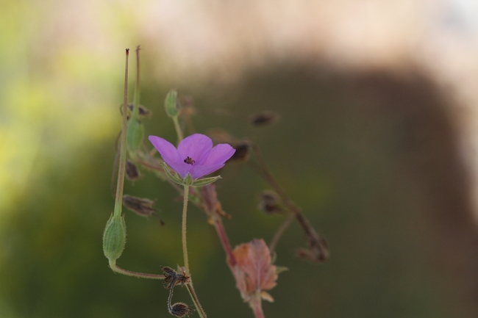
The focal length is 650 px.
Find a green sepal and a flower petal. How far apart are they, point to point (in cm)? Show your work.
Green sepal: at (114, 237), depth ≈ 15.5 cm
Flower petal: at (170, 155), depth ≈ 15.6 cm
Difference in the image plane ≈ 2.4 cm
Depth difference = 15.6 - 15.5 = 0.1 cm
Total distance = √(difference in the image plane² + depth difference²) = √(2.4² + 0.1²) = 2.4 cm
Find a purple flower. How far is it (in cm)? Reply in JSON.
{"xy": [193, 155], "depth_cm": 16.3}
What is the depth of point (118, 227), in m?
0.156
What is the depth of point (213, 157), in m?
0.161
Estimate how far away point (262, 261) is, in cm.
17.7
